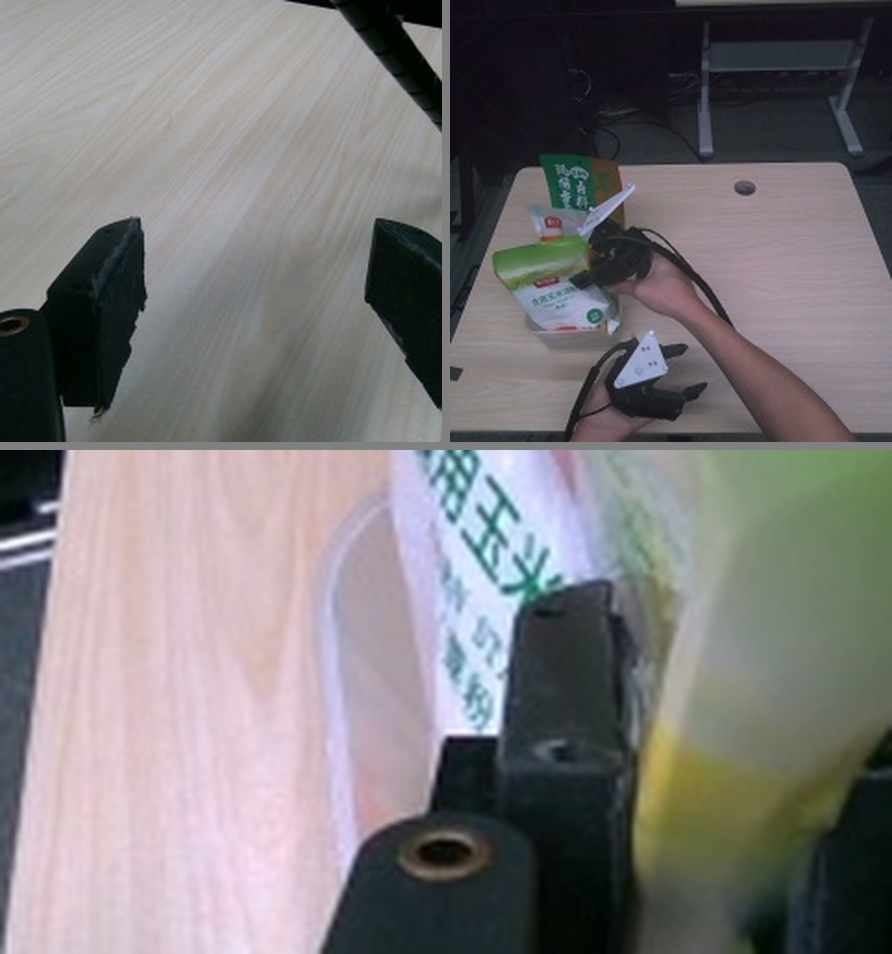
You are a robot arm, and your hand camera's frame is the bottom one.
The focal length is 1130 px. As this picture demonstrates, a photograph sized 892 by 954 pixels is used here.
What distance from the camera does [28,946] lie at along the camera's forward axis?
29.2 centimetres

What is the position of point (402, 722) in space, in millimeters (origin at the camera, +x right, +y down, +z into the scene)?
(-7, 3, 207)

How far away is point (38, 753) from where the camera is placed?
12.53 inches

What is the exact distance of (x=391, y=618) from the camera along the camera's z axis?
21.0 cm

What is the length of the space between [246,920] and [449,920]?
0.730 ft

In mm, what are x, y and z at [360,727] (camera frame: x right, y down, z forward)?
(-14, 4, 193)

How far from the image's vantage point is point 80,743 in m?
0.32

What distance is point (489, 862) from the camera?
0.232ft

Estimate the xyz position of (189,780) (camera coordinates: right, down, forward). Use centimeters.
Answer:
(-6.5, 1.9, 30.2)

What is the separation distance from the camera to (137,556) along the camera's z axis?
34.3 centimetres

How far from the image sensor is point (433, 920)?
6.6 centimetres

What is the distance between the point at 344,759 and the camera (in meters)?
0.19

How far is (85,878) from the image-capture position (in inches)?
11.67

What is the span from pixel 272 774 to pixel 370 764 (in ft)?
0.36

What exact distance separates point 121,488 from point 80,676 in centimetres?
6.6
